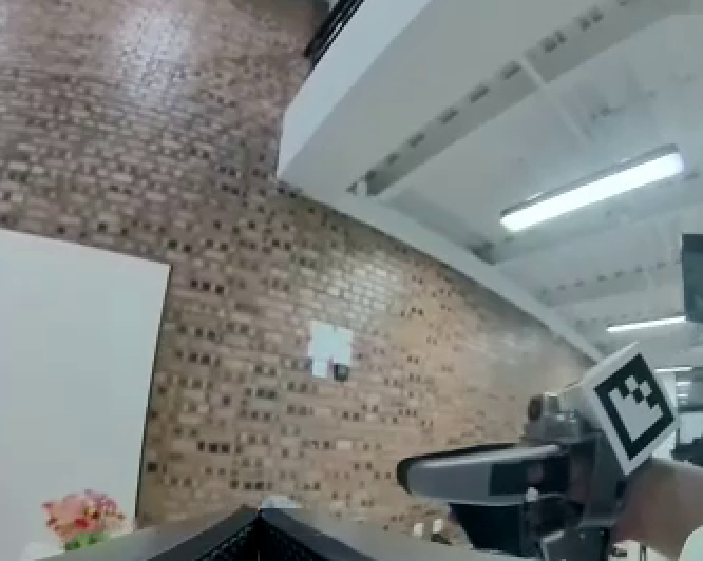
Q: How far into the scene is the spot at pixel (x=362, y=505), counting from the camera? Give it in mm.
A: About 1623 mm.
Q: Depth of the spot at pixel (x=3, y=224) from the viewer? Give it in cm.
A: Estimated at 89.2 cm.
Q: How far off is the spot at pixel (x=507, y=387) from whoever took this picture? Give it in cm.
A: I'd estimate 294.0 cm.
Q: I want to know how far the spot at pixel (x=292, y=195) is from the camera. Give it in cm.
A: The spot at pixel (x=292, y=195) sits about 192.4 cm away.
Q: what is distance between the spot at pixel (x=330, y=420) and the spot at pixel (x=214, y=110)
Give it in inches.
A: Around 76.9 in, point to point.
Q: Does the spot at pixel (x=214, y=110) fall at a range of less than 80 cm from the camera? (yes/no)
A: No
